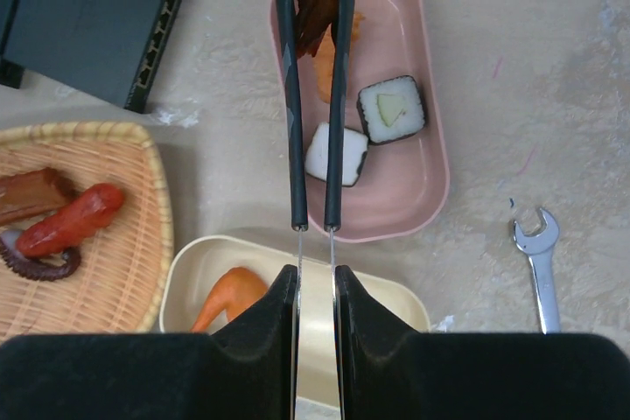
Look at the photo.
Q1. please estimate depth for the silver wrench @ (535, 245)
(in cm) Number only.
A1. 29.0

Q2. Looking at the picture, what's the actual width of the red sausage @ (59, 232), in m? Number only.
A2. 0.028

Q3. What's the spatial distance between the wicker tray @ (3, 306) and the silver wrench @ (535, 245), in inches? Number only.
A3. 16.7

